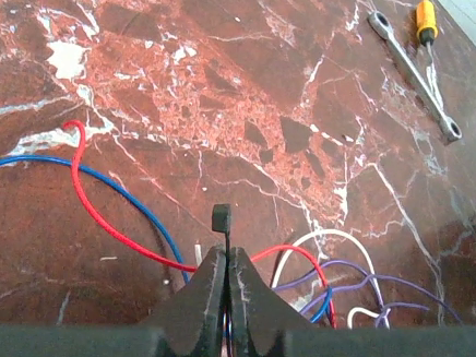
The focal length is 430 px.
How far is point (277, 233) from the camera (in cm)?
20.6
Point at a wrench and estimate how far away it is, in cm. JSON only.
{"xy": [378, 21], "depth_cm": 37.7}
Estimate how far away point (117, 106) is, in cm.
18.3
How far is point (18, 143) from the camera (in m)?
0.15
